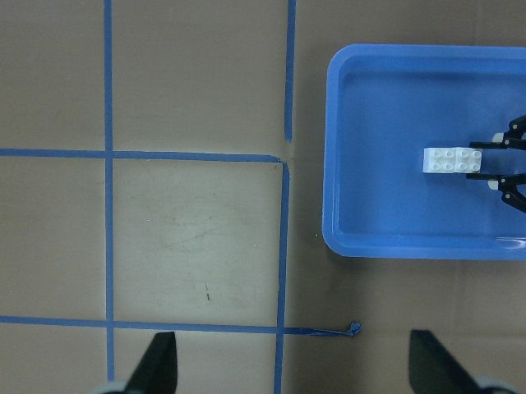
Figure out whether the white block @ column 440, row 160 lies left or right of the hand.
Right.
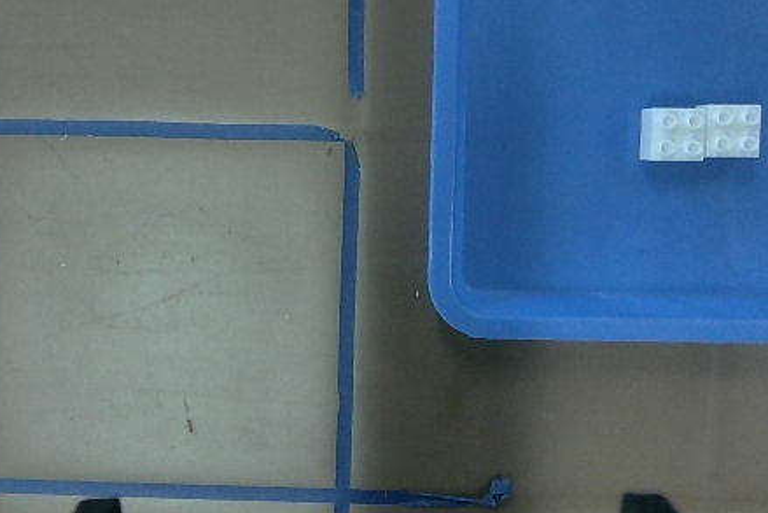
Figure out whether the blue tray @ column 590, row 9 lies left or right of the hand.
Right.
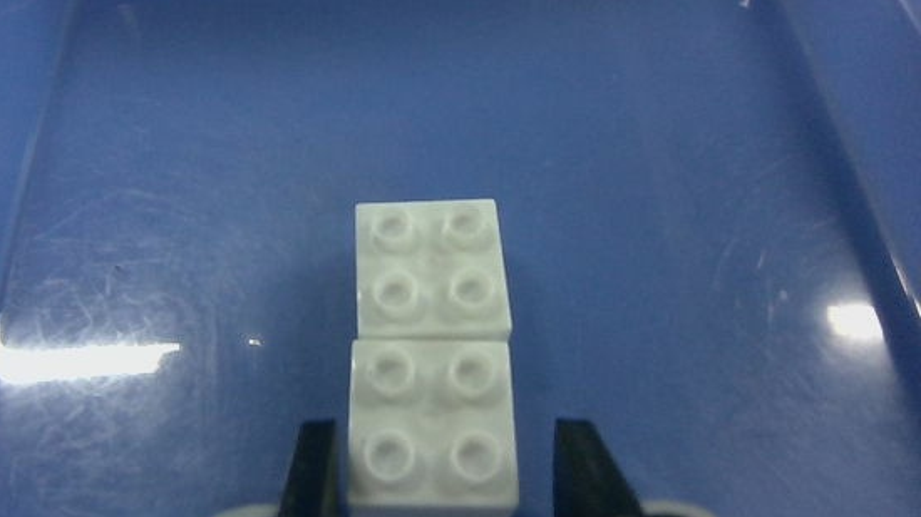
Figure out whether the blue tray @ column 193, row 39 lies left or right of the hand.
Left.
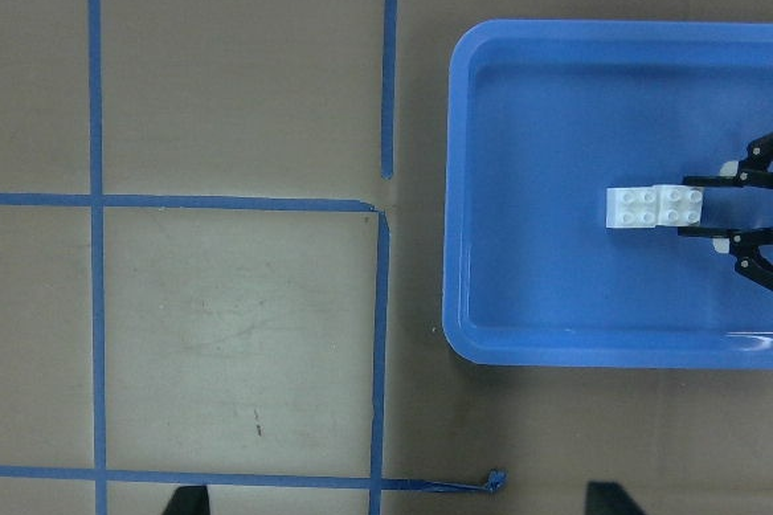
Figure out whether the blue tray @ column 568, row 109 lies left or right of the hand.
Right.
